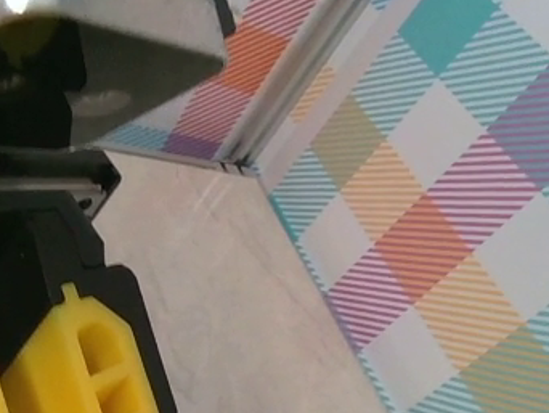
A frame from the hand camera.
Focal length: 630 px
(1) Please report how much more distance separates the camera from pixel (304,32) than from pixel (482,216). (in cm)
Solution: ~17.2 cm
(2) depth of pixel (329,192)
(in cm)
Solution: ~80.8 cm
(3) If you stretched a string from pixel (45,135) straight to pixel (304,32), how long would it be? (in cm)
Solution: ~75.5 cm
(4) Pixel (520,294) vs pixel (45,135): how much deeper into the scene is the first? (in cm)
Solution: ~51.1 cm
